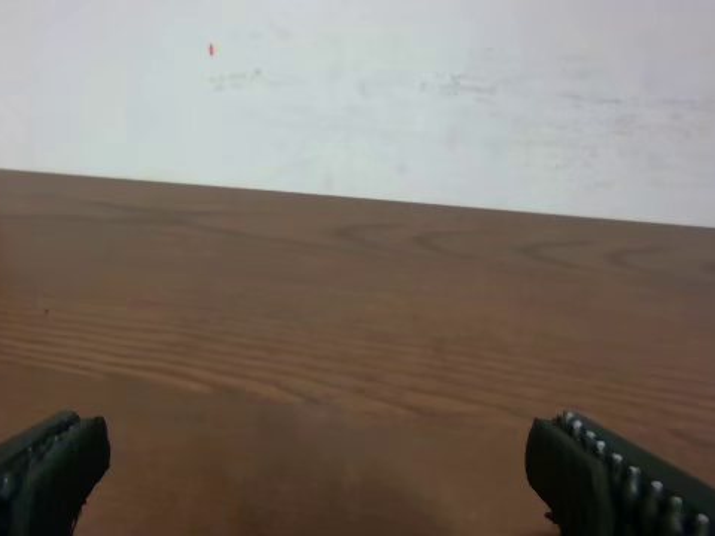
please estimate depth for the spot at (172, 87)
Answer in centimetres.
~56.1cm
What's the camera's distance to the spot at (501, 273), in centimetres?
~49.0cm
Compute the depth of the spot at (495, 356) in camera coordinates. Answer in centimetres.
~38.2cm
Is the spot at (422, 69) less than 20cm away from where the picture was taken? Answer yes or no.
no
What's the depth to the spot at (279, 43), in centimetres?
~53.5cm
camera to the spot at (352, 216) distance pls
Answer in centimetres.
~57.6cm
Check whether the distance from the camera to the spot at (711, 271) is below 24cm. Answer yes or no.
no
